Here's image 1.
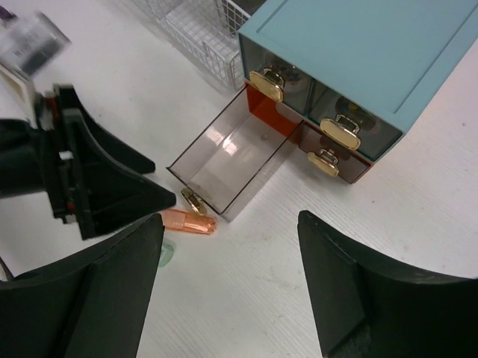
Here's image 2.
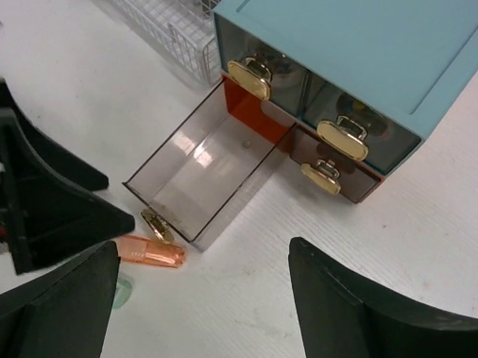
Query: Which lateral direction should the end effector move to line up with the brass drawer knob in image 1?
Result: right
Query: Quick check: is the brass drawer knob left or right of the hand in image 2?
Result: right
